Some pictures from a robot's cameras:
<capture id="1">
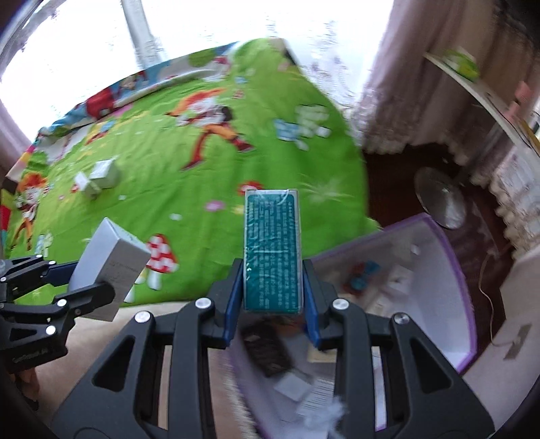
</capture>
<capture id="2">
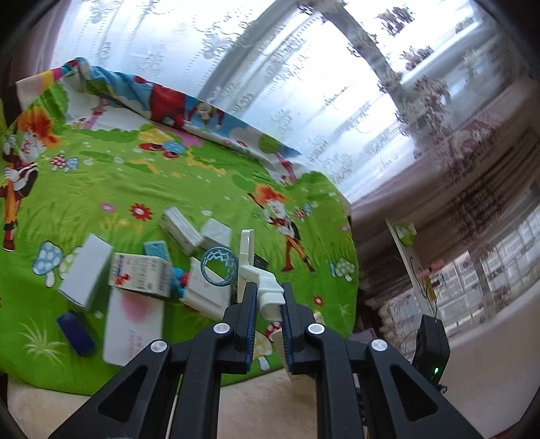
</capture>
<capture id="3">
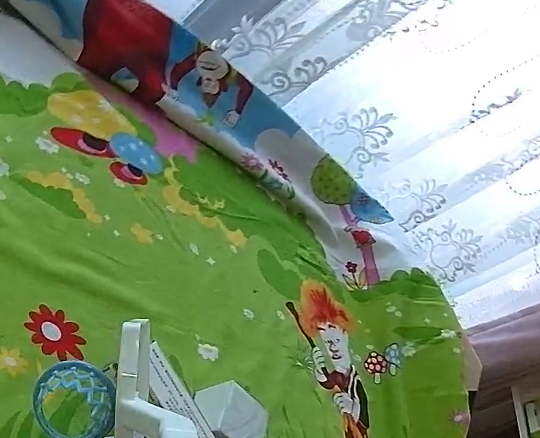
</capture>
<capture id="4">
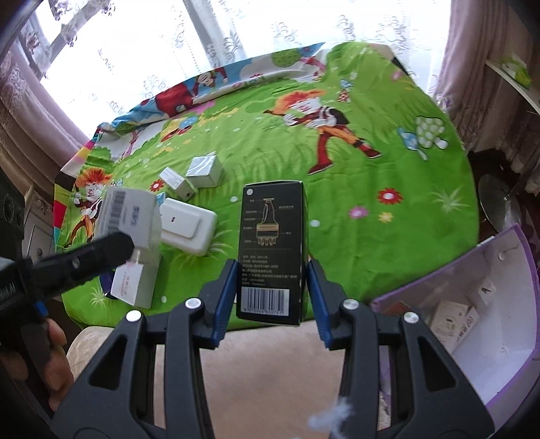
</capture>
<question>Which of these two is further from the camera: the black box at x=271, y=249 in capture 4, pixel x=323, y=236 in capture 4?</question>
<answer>pixel x=323, y=236 in capture 4</answer>
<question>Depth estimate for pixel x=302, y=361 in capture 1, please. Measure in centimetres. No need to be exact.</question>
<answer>23 centimeters</answer>
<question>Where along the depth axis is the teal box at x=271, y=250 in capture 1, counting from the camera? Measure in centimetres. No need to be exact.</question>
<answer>11 centimeters</answer>
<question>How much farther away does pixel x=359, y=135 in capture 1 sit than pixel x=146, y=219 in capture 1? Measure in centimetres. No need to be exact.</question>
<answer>64 centimeters</answer>
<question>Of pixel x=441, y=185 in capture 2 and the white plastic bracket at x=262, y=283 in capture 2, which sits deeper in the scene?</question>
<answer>pixel x=441, y=185 in capture 2</answer>
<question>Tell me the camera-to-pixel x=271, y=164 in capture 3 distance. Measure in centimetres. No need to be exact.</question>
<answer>59 centimeters</answer>
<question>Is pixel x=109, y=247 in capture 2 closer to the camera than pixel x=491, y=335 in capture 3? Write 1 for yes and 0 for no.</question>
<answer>1</answer>
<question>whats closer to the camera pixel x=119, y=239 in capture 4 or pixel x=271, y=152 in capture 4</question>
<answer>pixel x=119, y=239 in capture 4</answer>
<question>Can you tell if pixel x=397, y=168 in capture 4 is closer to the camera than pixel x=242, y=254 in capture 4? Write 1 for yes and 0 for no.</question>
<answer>0</answer>
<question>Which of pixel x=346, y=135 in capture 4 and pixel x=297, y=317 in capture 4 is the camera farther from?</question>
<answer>pixel x=346, y=135 in capture 4</answer>
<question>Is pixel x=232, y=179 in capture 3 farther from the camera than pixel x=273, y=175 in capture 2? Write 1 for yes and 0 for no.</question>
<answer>0</answer>
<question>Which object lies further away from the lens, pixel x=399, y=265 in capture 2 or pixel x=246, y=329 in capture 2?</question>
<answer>pixel x=399, y=265 in capture 2</answer>
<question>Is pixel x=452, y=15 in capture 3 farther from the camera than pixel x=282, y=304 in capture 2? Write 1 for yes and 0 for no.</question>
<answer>1</answer>
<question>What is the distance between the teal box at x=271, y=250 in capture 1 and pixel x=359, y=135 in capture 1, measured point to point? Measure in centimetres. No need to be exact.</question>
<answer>97 centimeters</answer>
